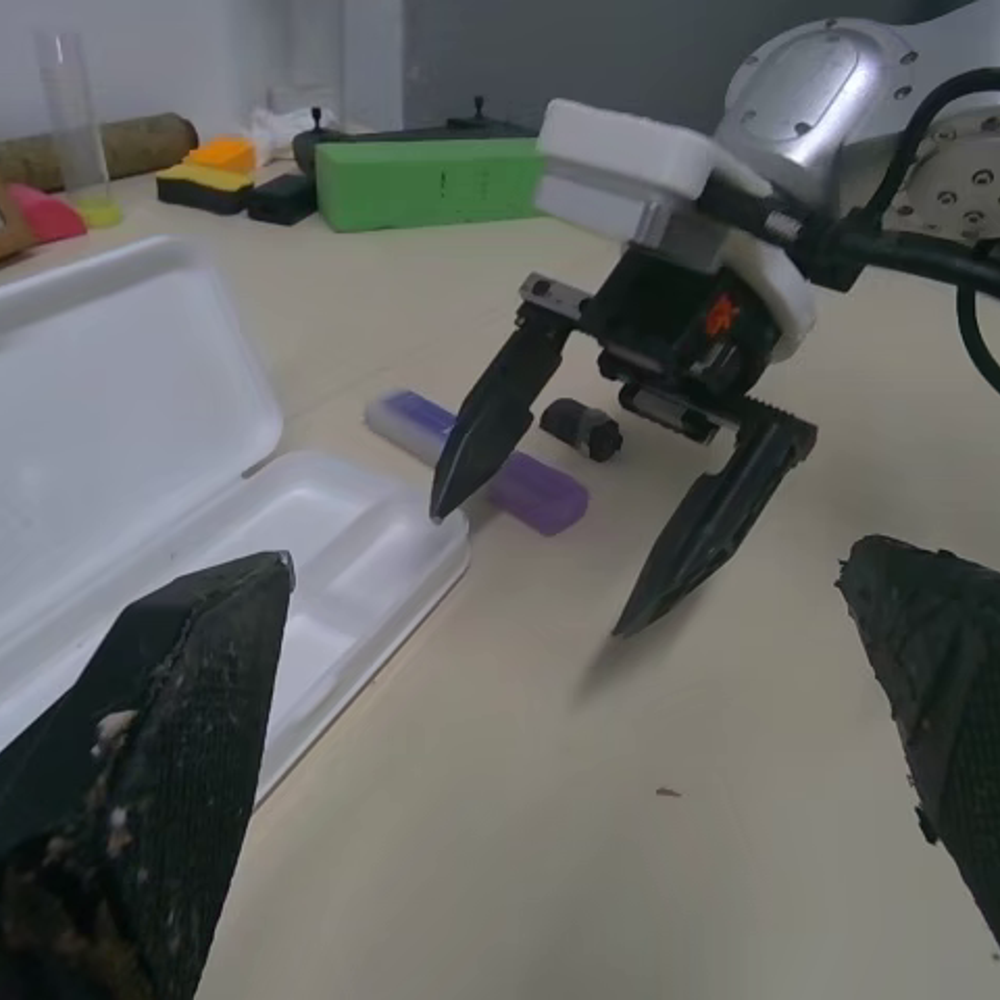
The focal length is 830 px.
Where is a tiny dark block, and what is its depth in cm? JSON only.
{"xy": [578, 432], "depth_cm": 36.6}
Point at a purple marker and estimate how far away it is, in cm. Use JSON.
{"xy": [540, 494], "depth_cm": 32.1}
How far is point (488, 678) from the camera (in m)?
0.259
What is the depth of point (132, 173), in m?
0.688
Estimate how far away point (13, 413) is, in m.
0.253
